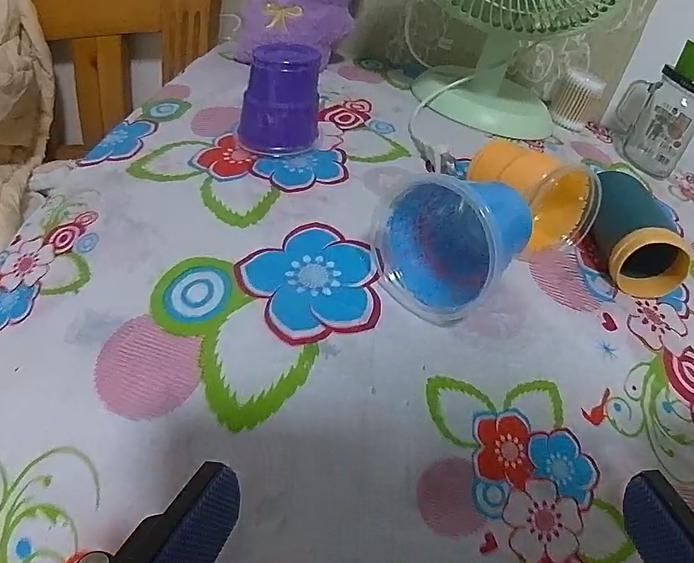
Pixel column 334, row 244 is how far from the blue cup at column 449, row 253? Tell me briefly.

approx 0.071 m

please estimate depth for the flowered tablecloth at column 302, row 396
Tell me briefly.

Roughly 0.209 m from the viewpoint.

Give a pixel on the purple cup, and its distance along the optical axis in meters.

column 279, row 102, 0.326 m

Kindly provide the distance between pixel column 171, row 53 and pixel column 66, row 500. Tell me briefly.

About 0.567 m apart.

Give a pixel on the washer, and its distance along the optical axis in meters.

I can't spot any washer.

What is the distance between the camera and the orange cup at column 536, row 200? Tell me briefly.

Close to 0.274 m.

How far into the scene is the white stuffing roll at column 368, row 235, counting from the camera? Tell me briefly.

I can't answer that: there isn't a white stuffing roll in the photo.

